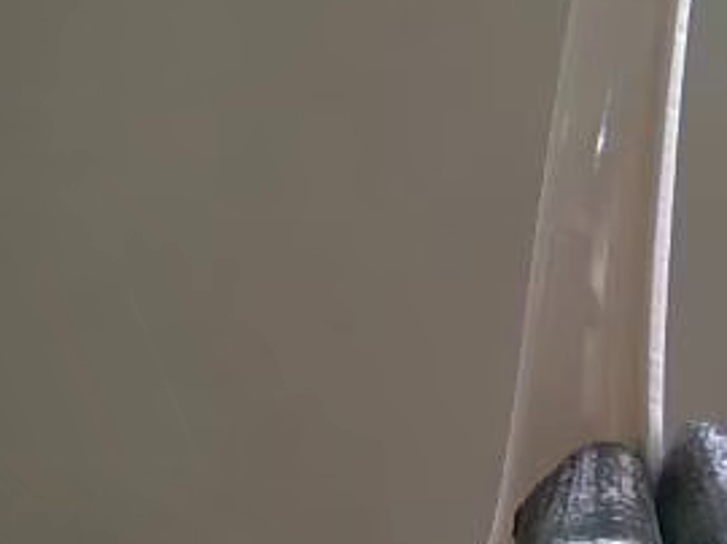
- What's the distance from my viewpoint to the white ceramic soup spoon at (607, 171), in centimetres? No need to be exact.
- 11 cm
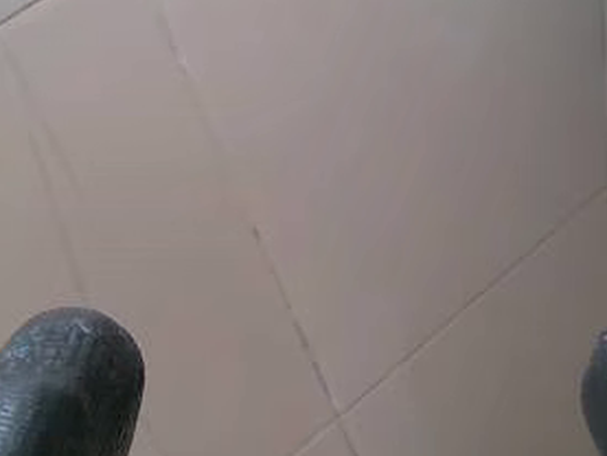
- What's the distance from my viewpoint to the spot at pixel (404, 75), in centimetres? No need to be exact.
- 36 cm
